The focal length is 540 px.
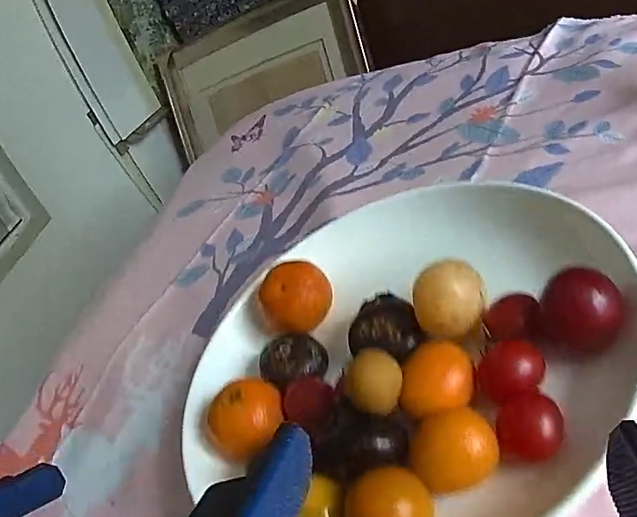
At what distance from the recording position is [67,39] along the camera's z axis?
1.324m

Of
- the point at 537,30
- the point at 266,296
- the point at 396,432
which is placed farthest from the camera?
the point at 537,30

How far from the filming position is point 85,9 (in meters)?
1.357

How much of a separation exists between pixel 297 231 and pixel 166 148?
129.9 centimetres

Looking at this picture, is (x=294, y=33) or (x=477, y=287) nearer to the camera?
(x=477, y=287)

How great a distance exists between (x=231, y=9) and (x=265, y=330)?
1.369 meters

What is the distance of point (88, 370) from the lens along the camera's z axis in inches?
18.45

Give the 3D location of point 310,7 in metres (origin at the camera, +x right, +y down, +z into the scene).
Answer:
(-0.048, -0.601, 1.217)

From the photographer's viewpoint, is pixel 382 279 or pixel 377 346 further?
pixel 382 279

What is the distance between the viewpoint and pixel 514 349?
0.739ft

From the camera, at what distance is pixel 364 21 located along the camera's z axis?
1.209m

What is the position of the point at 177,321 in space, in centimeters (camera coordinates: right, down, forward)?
(-12.3, 5.1, 45.3)

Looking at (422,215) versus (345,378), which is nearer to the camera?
(345,378)

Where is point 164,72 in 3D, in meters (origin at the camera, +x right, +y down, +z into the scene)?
(-0.486, -0.547, 1.523)

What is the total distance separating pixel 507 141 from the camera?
0.418 metres

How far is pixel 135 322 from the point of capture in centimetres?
48.7

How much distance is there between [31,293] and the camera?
1270mm

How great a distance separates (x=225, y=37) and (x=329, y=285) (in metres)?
1.246

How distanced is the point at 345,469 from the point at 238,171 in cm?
47.7

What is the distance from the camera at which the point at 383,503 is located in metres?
0.193

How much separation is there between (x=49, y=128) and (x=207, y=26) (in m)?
0.554

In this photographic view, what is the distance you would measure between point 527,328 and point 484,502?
8.4cm

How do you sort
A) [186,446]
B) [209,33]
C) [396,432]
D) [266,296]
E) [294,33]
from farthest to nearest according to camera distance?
[209,33] → [294,33] → [266,296] → [186,446] → [396,432]
